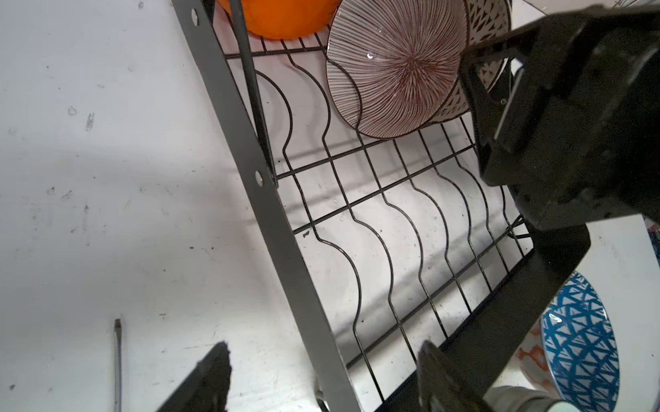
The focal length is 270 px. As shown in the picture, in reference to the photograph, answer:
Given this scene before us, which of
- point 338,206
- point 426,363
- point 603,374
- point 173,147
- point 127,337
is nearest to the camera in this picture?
point 426,363

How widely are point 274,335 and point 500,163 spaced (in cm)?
16.6

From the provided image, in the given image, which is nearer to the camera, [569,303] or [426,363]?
[426,363]

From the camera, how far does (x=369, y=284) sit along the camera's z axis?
219 mm

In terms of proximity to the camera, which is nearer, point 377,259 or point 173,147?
point 173,147

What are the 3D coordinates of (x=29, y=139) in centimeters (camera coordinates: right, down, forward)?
(-17.3, -3.6, 14.9)

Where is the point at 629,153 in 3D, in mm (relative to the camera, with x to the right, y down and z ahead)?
(101, -17, 93)

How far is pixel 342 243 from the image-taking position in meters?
0.215

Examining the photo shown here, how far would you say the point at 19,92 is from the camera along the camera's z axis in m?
0.152

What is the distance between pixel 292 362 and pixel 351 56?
9.04 inches

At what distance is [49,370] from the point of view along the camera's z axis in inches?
5.30

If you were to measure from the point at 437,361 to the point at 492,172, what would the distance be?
0.086 meters

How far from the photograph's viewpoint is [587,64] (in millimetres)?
84

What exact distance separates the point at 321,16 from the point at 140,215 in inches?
7.66

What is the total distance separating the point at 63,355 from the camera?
0.453ft

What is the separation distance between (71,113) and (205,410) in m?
0.185

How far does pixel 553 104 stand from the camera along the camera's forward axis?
0.096 metres

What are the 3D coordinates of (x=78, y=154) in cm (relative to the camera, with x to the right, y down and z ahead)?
(-15.2, -2.9, 15.8)

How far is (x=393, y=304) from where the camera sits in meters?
0.225

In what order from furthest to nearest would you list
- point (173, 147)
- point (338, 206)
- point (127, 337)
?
point (338, 206) → point (173, 147) → point (127, 337)

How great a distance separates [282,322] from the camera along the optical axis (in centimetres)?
19.0

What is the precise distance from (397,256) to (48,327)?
0.743ft

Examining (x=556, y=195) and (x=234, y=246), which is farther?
(x=234, y=246)
